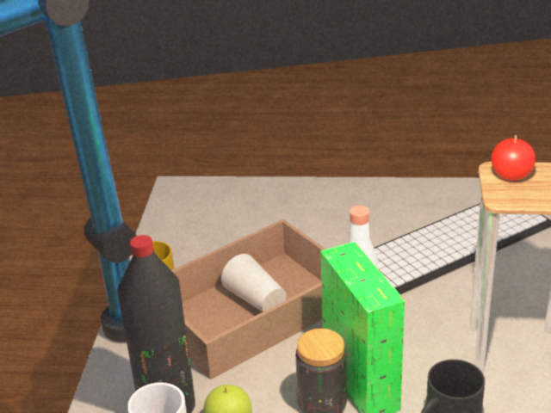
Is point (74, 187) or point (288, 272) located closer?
point (288, 272)

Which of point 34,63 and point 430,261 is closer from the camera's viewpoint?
point 430,261

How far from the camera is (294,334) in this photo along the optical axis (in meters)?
1.536

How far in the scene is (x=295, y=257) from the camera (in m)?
1.697

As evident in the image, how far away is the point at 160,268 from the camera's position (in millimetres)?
1260

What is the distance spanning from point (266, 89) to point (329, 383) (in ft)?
8.164

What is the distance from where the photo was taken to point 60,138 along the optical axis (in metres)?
3.432

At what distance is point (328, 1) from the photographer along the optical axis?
3.743m

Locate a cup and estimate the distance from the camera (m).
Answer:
(251,283), 1.557 m

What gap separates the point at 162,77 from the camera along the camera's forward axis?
150.32 inches

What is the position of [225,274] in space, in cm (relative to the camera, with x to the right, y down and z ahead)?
(-8.7, 11.8, 159.5)

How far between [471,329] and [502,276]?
16.3cm

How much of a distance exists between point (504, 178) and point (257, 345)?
0.479 metres

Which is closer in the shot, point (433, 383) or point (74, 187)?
point (433, 383)

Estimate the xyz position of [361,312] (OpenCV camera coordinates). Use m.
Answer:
(0.119, 0.148, 1.271)

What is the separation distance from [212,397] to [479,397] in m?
0.386

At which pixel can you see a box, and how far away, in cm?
(365, 326), 126.8 cm

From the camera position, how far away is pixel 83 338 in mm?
2472

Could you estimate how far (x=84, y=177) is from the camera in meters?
1.380
